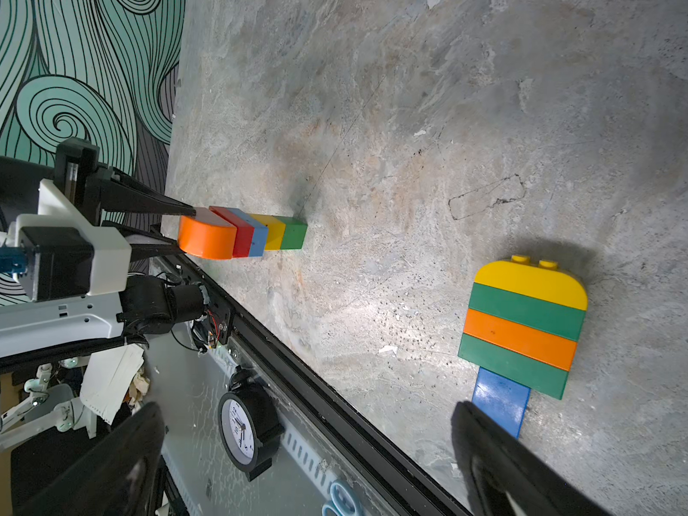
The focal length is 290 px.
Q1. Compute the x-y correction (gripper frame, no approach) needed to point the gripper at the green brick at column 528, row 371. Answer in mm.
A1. Right: 155 millimetres, down: 69 millimetres.

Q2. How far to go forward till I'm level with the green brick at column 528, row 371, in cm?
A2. 8.5 centimetres.

